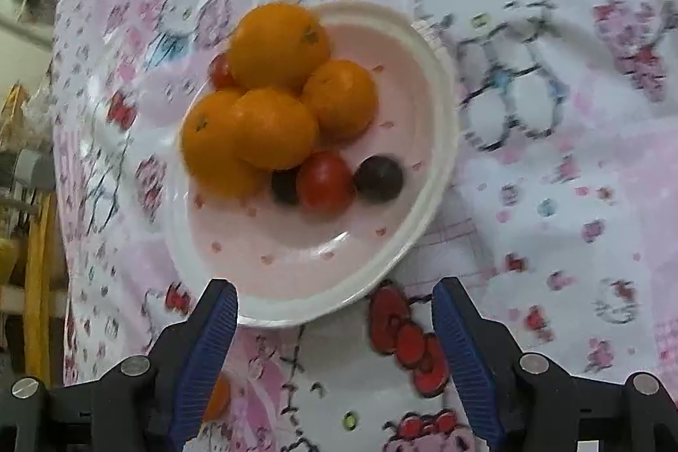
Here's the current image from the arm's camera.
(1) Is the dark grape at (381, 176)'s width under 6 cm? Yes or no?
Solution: yes
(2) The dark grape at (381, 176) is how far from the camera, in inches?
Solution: 7.6 in
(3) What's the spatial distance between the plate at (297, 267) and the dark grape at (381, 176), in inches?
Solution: 2.7 in
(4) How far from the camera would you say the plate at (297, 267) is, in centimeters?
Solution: 21.4 cm
